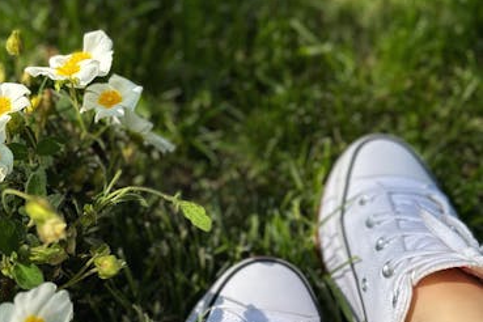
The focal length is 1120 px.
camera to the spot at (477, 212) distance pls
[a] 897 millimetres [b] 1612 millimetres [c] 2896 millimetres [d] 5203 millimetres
a
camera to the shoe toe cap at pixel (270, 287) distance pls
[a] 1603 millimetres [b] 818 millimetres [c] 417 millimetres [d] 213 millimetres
b
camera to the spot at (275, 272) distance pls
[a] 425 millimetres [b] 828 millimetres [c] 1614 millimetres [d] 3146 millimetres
b
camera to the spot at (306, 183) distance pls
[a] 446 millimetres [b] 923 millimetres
b
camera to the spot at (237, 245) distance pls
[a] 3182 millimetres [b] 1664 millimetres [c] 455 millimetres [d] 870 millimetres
d
